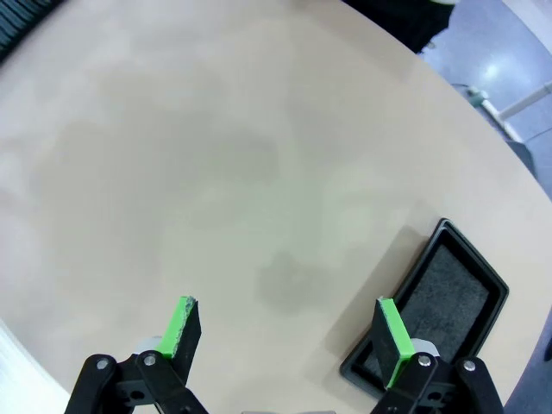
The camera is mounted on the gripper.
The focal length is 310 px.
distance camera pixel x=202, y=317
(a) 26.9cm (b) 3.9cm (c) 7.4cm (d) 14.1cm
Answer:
a
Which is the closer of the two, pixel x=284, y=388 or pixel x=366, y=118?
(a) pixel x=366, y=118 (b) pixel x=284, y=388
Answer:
b
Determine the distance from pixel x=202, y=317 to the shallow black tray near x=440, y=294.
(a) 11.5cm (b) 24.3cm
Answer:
b
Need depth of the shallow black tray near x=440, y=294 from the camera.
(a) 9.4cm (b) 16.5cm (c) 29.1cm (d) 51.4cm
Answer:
c
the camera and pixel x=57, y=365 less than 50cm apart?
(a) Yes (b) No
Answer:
a
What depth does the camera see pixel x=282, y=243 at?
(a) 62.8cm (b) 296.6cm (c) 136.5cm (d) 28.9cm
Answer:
d
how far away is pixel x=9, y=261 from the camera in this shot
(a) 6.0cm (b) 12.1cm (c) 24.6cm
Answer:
c
